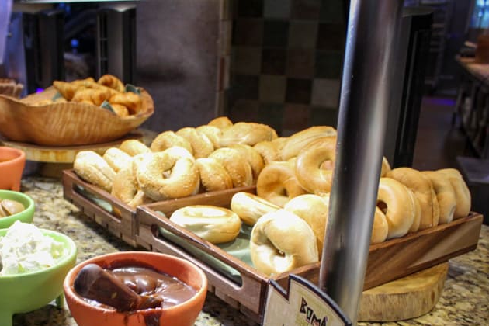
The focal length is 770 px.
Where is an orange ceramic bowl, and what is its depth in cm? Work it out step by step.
Pixel: (135, 321)
Edge pixels: (73, 315), (203, 303)
Apparent span = sqrt((203 - 73)**2 + (315 - 303)**2) = 131 px
Real span ~ 15.3 cm
Depth = focal length * real span / apparent span = 770 * 15.3 / 131 = 89.9 cm
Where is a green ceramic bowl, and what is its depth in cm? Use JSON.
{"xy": [12, 286], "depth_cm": 95.9}
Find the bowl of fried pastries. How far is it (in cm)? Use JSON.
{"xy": [67, 112], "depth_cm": 161.1}
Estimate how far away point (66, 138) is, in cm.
167.8
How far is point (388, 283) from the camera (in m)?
1.081
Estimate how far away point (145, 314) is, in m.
0.883
